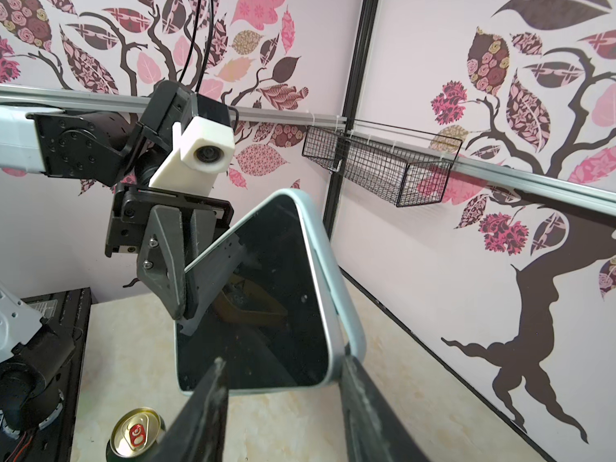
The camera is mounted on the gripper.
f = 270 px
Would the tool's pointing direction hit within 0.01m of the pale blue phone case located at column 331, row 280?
No.

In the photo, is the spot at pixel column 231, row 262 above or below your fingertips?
In the photo, the spot at pixel column 231, row 262 is above the fingertips.

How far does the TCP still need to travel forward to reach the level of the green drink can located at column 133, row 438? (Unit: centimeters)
11.9cm.

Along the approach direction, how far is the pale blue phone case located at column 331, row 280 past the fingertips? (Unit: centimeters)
The pale blue phone case located at column 331, row 280: 1.8cm.

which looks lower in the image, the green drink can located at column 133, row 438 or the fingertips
In the image, the green drink can located at column 133, row 438 appears lower than the fingertips.

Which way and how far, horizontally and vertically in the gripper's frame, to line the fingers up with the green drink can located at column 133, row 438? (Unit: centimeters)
It's 18.0cm to the left and 27.4cm down in the gripper's frame.

